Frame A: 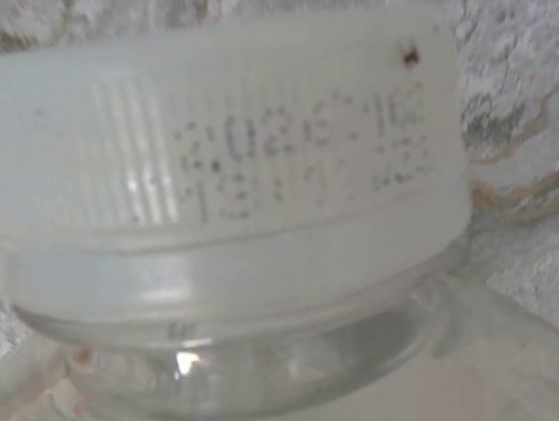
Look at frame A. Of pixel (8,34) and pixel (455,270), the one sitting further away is pixel (8,34).
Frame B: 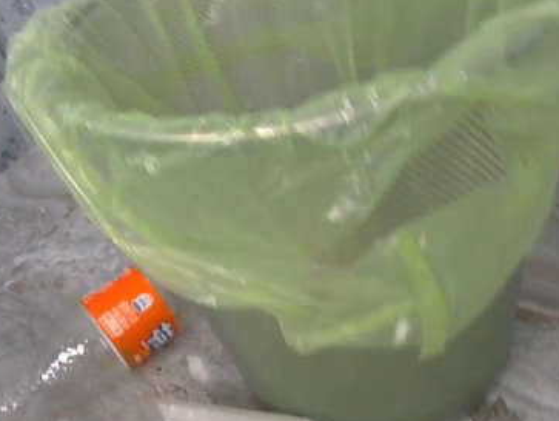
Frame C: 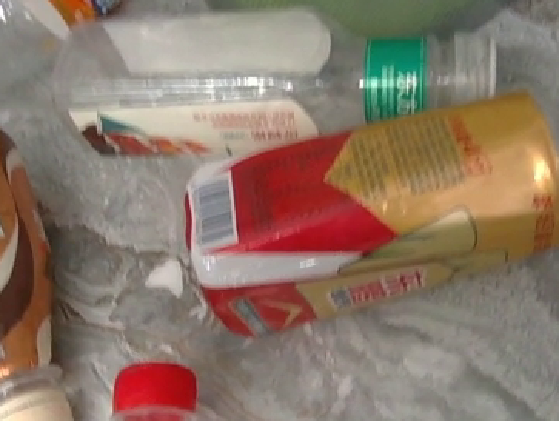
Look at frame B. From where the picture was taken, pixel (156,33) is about 37.8 cm away.
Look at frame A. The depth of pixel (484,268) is 14.4 cm.
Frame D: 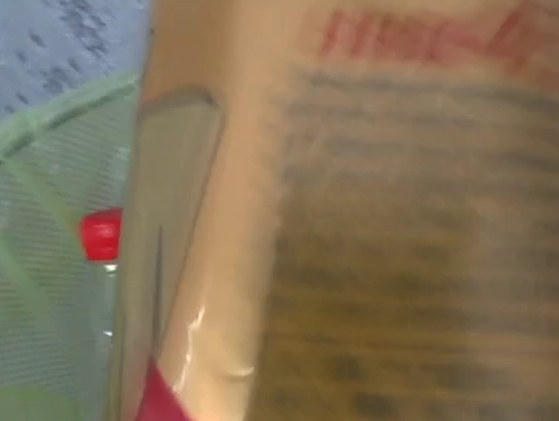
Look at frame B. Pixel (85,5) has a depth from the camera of 34.1 cm.
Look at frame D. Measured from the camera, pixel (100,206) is 27.8 cm away.
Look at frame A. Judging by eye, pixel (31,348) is 15.5 cm from the camera.
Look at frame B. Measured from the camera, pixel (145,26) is 37.2 cm away.
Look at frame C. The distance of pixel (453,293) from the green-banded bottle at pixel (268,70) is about 12.9 cm.
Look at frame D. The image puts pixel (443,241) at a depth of 6.2 cm.
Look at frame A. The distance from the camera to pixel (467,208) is 14.6 cm.
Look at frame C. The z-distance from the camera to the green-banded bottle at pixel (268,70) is 27.6 cm.
